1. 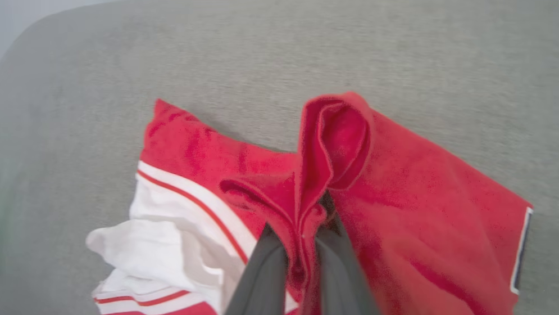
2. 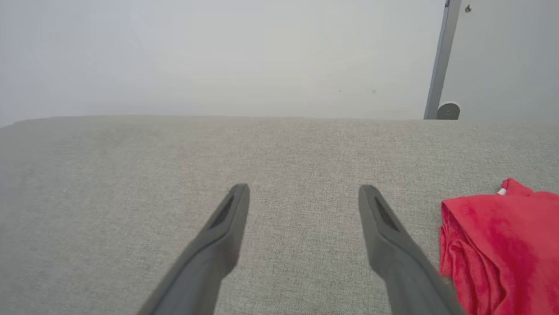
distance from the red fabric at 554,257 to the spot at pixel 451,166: 5.4 in
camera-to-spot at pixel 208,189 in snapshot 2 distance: 11.3 in
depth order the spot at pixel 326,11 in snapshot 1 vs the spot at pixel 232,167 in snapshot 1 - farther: the spot at pixel 326,11 in snapshot 1
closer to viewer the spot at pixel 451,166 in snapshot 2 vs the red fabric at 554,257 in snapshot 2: the red fabric at 554,257 in snapshot 2
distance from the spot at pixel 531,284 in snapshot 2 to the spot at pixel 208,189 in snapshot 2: 10.1 in
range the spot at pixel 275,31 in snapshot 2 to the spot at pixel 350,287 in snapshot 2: 17.5 in
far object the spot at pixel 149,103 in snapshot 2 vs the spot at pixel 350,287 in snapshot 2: the spot at pixel 149,103 in snapshot 2
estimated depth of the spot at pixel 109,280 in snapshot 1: 8.6 in
